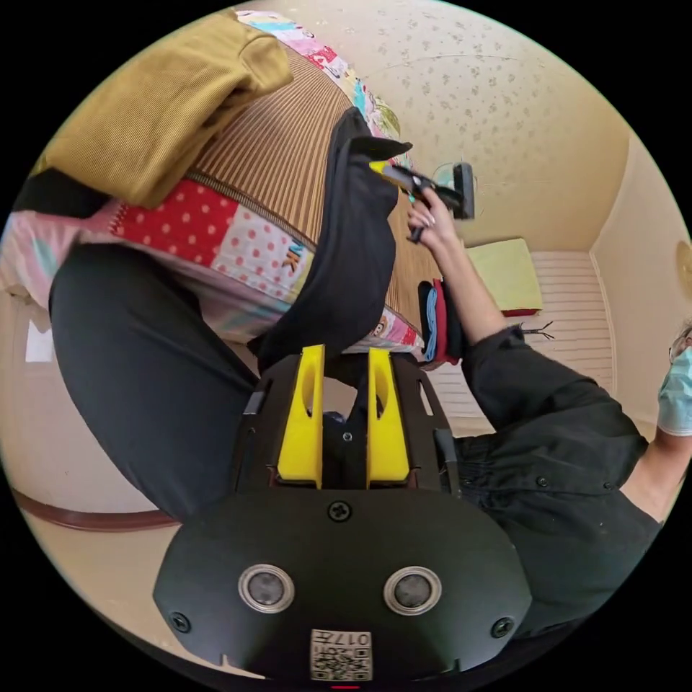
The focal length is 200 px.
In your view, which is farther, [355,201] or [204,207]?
[355,201]

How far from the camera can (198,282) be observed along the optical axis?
22.9 cm

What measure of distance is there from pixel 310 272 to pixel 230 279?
13.1 centimetres

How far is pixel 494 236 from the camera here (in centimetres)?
210.4

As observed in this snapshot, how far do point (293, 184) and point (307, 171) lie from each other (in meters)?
0.07

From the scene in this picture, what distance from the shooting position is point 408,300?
30.47 inches

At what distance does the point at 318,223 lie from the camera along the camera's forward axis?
1.060 ft

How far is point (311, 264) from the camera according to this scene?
0.32 m

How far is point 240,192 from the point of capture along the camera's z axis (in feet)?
0.62

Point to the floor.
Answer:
(577, 317)

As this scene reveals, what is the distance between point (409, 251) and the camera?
33.91 inches

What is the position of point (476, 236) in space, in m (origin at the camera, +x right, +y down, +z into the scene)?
(1.766, -1.597, 2.213)

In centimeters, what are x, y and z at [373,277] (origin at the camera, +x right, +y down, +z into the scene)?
(5.5, -16.7, 43.1)

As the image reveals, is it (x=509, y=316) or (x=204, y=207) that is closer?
(x=204, y=207)

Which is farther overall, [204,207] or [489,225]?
[489,225]

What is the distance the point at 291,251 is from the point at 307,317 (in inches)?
4.74

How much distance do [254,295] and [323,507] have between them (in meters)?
0.31

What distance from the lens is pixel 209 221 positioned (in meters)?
0.17
